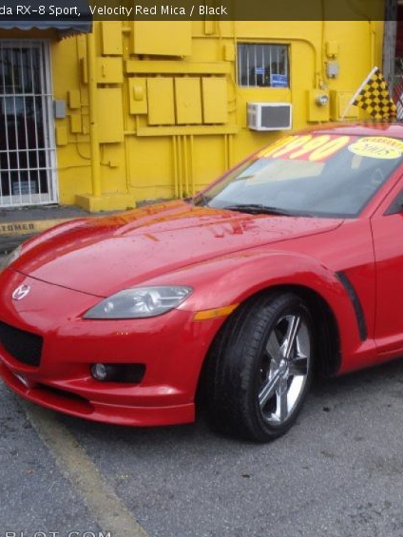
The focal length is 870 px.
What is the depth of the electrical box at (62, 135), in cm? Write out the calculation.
Opposite edges: (60, 120), (62, 146)
True size ≈ 34.1 cm
Apparent size = sqrt((62 - 60)^2 + (146 - 120)^2) = 26 px
Distance from the camera = focal length * true size / apparent size = 870 * 34.1 / 26 = 1141.0 cm
